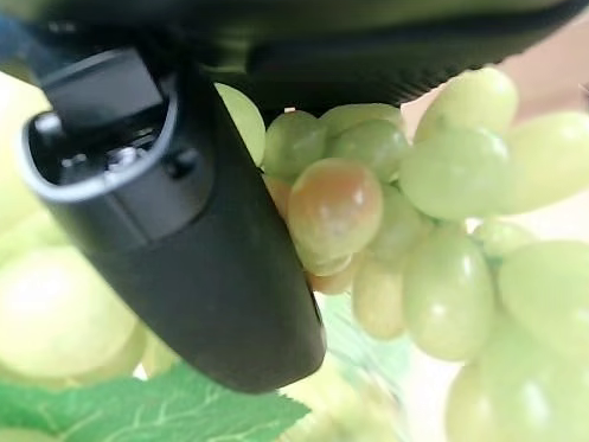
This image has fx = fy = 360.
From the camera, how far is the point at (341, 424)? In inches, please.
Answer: About 8.4 in.
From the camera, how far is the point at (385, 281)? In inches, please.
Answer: About 4.1 in.
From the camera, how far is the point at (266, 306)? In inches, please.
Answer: About 2.9 in.
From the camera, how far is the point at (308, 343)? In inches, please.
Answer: About 3.4 in.
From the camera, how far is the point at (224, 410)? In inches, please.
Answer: About 4.0 in.
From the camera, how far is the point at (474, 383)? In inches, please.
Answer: About 3.5 in.
